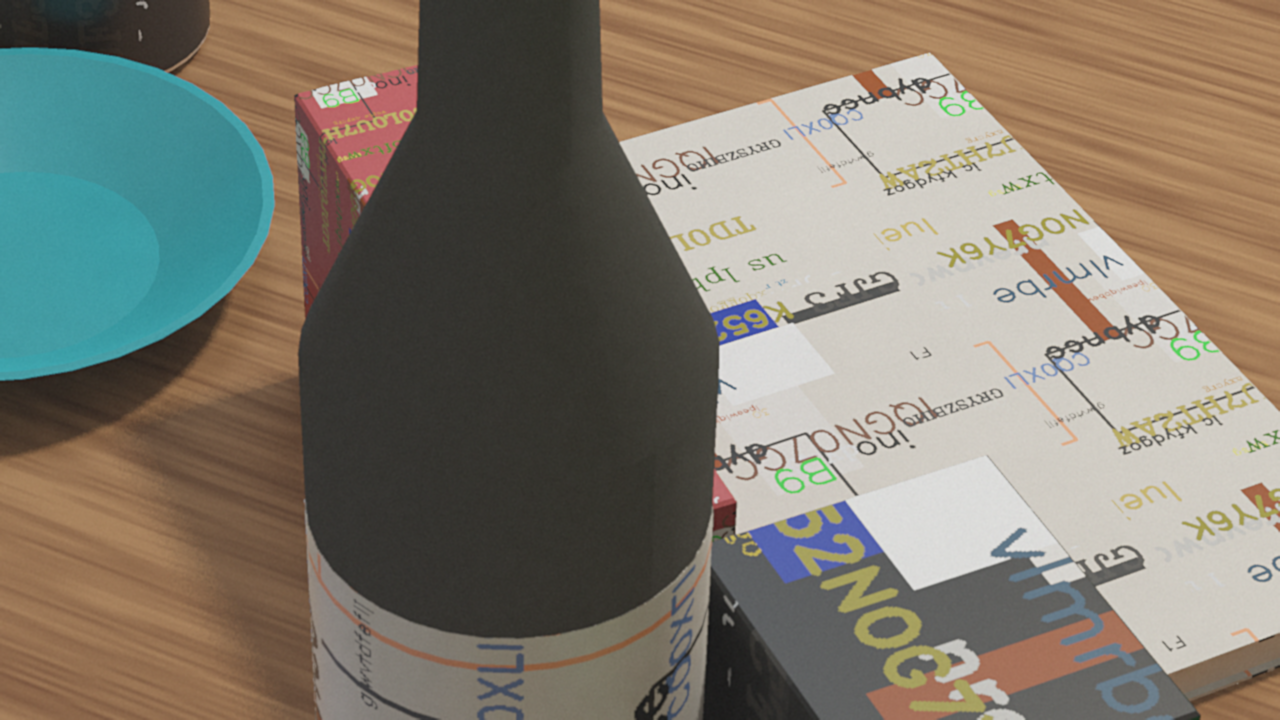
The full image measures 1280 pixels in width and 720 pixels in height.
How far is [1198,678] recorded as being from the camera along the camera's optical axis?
2.723 ft

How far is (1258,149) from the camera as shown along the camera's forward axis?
0.997 meters

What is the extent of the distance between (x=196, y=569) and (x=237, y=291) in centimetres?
10.7

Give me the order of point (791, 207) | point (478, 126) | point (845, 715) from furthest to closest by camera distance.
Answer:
point (791, 207) > point (845, 715) > point (478, 126)

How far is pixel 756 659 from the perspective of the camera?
2.212 ft

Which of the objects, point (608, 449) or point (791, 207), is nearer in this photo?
point (608, 449)

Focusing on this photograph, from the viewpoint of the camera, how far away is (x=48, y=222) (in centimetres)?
95.2

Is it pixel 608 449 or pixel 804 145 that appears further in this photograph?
pixel 804 145

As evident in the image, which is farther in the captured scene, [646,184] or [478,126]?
[646,184]

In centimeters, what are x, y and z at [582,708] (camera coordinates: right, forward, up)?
(-1.1, 64.4, -6.4)

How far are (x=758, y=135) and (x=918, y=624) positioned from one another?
0.322 meters

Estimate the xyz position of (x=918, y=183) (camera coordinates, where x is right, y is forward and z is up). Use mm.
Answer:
(76, 960, 48)

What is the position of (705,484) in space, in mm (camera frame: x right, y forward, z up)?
(12, 639, -23)

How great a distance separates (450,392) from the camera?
601 millimetres

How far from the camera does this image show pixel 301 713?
82.1cm

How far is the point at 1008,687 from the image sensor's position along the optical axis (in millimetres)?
662

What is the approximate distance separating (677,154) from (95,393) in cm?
17.5

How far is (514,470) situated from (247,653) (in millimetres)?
247

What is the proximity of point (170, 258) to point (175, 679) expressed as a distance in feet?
0.497

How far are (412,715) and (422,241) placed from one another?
0.099 m

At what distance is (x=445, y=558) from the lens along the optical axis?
2.026 feet

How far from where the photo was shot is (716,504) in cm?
74.7

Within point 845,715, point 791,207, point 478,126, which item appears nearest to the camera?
point 478,126
